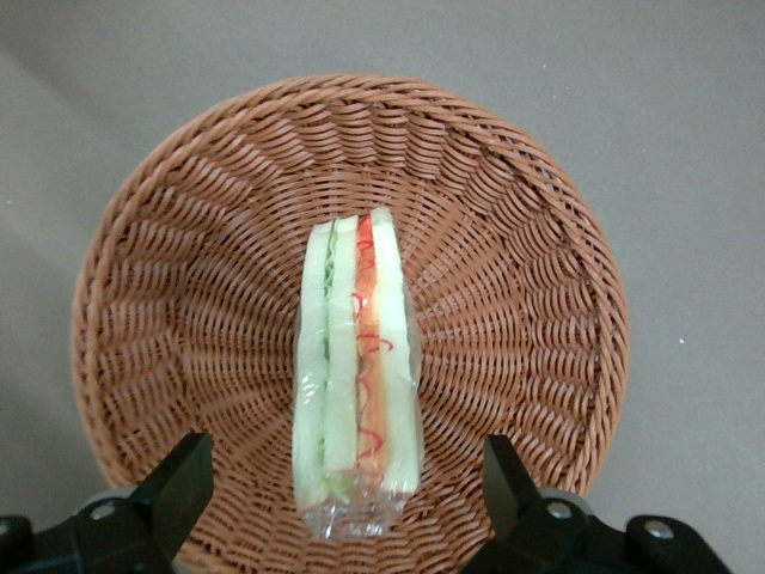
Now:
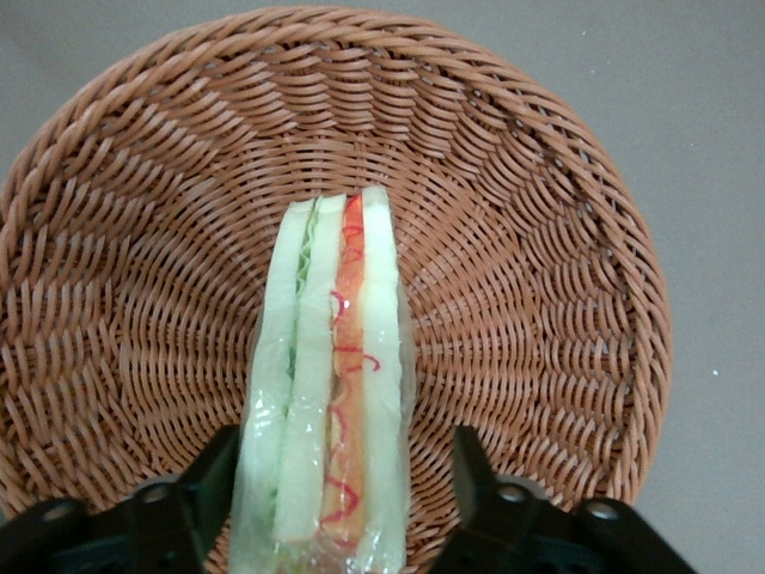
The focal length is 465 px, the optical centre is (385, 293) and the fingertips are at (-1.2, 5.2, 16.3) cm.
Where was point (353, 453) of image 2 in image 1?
[377, 409]
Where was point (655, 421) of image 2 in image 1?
[620, 381]
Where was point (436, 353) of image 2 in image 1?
[440, 338]
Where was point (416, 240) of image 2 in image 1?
[417, 248]
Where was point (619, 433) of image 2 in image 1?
[593, 393]
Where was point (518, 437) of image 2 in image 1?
[514, 405]
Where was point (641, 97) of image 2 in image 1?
[597, 114]
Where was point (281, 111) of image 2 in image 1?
[301, 153]
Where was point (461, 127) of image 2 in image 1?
[446, 155]
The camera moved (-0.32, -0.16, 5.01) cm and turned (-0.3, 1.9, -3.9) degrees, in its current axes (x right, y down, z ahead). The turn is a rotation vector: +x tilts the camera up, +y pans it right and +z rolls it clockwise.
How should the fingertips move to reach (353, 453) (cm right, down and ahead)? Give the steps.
Match in image 1: (377, 409)
Lens distortion: small
Corrected for the turn = (377, 409) rotated by (0.3, -1.9, 3.9) degrees = (354, 405)
Shift in y = 405 - 453 = -48 px
Pixels from centre = 405 - 293 = 112 px
Depth = (focal length * move down - pixels from centre * move ahead) / shift = (465 * (-0.16) - 112 * 5.01) / (-48) = (-74.4 - 561.12) / (-48) = -635.52 / (-48) = 13.2 cm
Right of the camera = (x - centre x) * depth / focal length = (353 - 385) * 13.2 / 465 = -0.9 cm
Down from the camera = (y - centre y) * depth / focal length = (453 - 293) * 13.2 / 465 = 4.5 cm
From the fingertips = (right, down, depth) - fingertips = (-0.9, 4.5, 13.2) - (-1.2, 5.2, 16.3) = (0.3, -0.7, -3.1) cm
Would closing now pinch that exact spot? maybe
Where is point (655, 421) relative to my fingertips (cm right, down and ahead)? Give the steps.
Match in image 1: (620, 381)
Lens distortion: small
Corrected for the turn = (620, 381) rotated by (0.3, -1.9, 3.9) degrees = (594, 392)
Shift in x = 594 - 655 = -61 px
Pixels from centre = 594 - 385 = 209 px
Depth = (focal length * move right - pixels from centre * move ahead) / shift = (465 * (-0.32) - 209 * 5.01) / (-61) = (-148.8 - 1047.09) / (-61) = -1195.89 / (-61) = 19.6 cm
Right of the camera = (x - centre x) * depth / focal length = (655 - 385) * 19.6 / 465 = 11.4 cm
Down from the camera = (y - centre y) * depth / focal length = (421 - 293) * 19.6 / 465 = 5.4 cm
From the fingertips = (right, down, depth) - fingertips = (11.4, 5.4, 19.6) - (-1.2, 5.2, 16.3) = (12.6, 0.2, 3.3) cm
Would closing now pinch that exact spot? no
